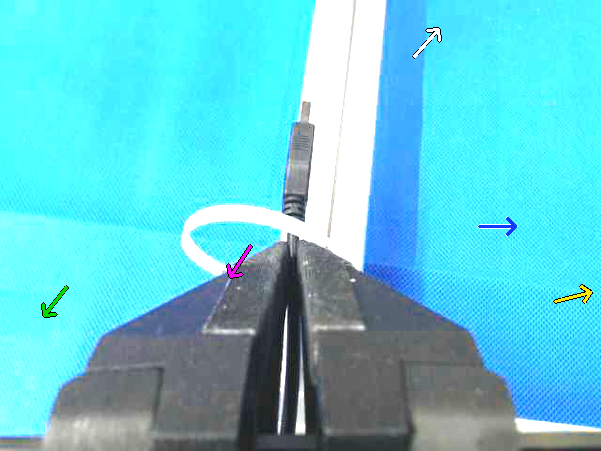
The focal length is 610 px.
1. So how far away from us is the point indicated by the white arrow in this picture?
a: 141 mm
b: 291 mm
b
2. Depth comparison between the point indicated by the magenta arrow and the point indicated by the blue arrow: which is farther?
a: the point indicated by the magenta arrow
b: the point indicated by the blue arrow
b
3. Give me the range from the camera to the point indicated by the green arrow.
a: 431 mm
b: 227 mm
b
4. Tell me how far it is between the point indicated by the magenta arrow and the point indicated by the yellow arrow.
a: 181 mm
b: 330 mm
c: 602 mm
a
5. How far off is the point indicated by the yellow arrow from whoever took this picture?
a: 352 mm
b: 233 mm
b
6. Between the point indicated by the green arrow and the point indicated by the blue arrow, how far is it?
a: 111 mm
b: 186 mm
b
